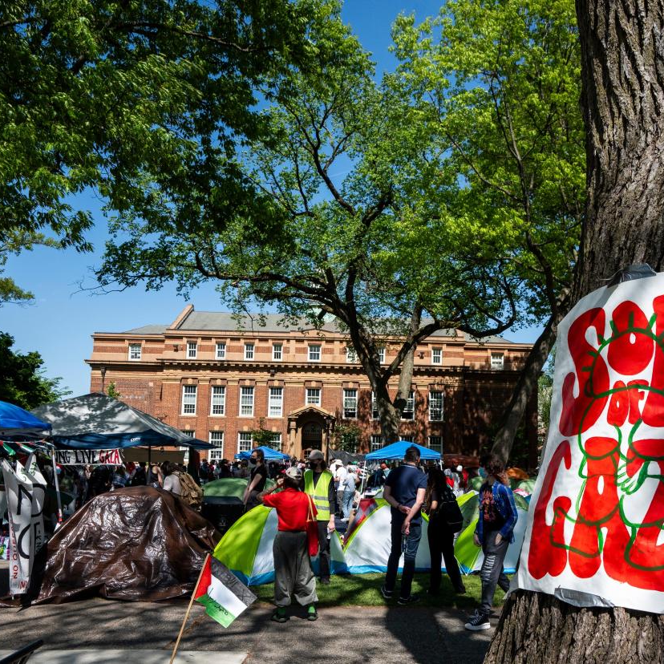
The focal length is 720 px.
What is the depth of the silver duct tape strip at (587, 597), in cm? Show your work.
Edge pixels: (554, 593), (613, 606)
Physical span ≈ 24.0 cm
Span in the image = sqrt((613 - 554)^2 + (606 - 593)^2) = 60 px
Distance from the camera = focal length * physical span / span in the image = 720 * 24.0 / 60 = 288.0 cm
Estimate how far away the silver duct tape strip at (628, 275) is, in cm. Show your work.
Edge pixels: (606, 283), (655, 271)
Physical span ≈ 21.7 cm
Span in the image = sqrt((655 - 606)^2 + (283 - 271)^2) = 50 px
Distance from the camera = focal length * physical span / span in the image = 720 * 21.7 / 50 = 312.5 cm
